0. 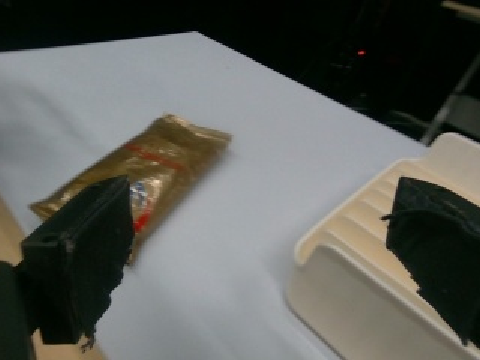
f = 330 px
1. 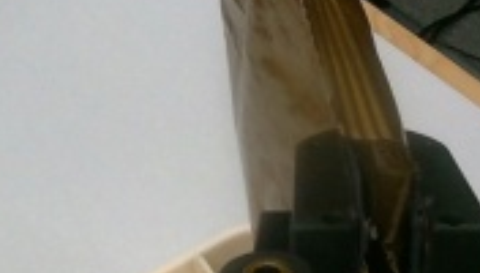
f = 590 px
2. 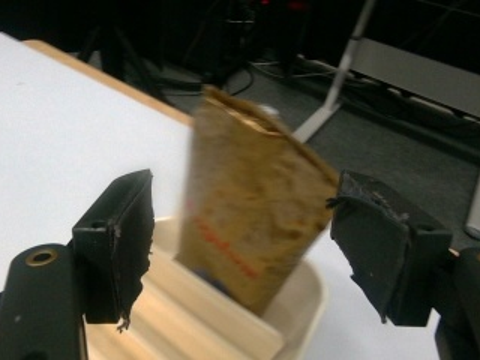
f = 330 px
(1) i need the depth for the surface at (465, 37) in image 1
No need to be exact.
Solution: ~146 centimeters
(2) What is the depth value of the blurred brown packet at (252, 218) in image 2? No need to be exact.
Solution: ~17 centimeters
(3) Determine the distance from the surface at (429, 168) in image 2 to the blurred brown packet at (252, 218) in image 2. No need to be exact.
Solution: ~162 centimeters
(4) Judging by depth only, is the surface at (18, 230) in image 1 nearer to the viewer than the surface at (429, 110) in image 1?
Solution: Yes
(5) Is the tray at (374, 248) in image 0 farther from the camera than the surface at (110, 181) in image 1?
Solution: No
